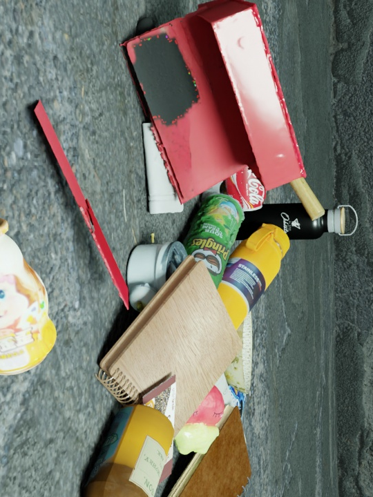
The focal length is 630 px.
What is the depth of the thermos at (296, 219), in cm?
105.1
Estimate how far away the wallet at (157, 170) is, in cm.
80.7
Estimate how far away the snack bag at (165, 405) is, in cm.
74.5
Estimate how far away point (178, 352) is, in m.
0.741
